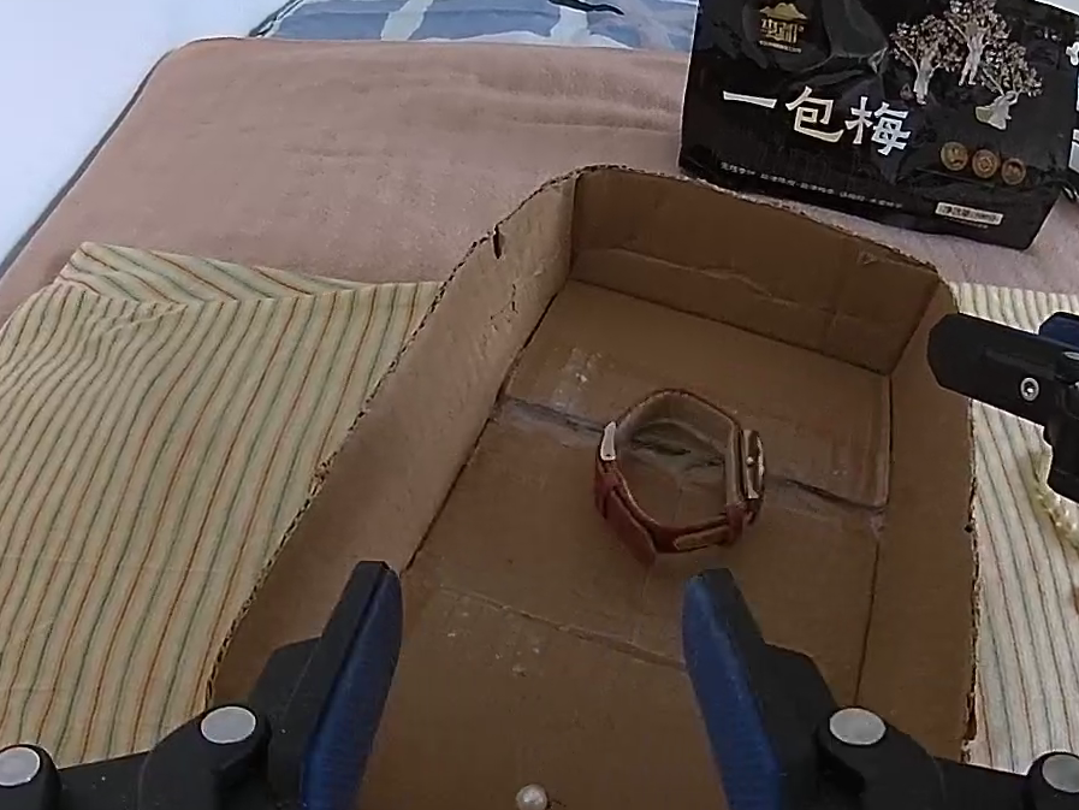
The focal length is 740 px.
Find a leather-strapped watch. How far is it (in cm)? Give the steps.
Pixel: (670, 411)
Endpoints: (594, 491), (762, 451)
Size in the image = √((762 − 594)² + (491 − 451)²) = 173 px
Real size ≈ 5.9 cm
Distance = focal length × real size ÷ size in the image = 740 × 5.9 ÷ 173 = 25.2 cm
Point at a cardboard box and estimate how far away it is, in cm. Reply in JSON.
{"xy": [617, 285], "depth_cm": 32.7}
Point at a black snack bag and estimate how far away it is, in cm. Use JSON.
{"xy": [851, 78], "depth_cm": 35.7}
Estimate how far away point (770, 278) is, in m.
0.299
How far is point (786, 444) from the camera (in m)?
0.275
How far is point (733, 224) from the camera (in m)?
0.291
